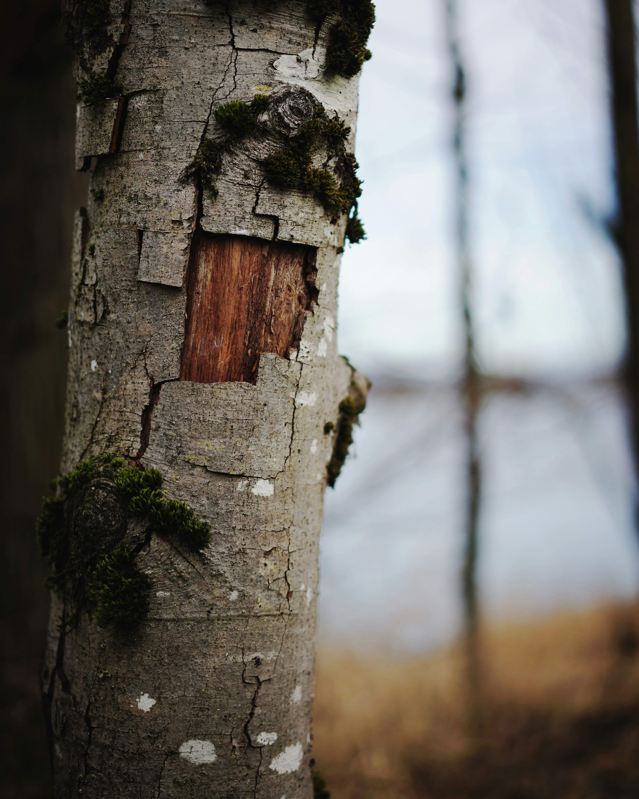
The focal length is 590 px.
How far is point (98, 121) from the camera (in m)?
0.47
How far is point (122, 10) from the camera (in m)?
0.46
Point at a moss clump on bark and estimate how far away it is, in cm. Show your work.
Location: (108, 534)
Edges: (71, 627), (136, 466)
Size in pixels = √((136 − 71)² + (627 − 466)²) = 174 px
True size ≈ 13.0 cm
Depth = focal length × true size ÷ size in pixels = 590 × 13.0 ÷ 174 = 44.1 cm
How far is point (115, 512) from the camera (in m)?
0.44
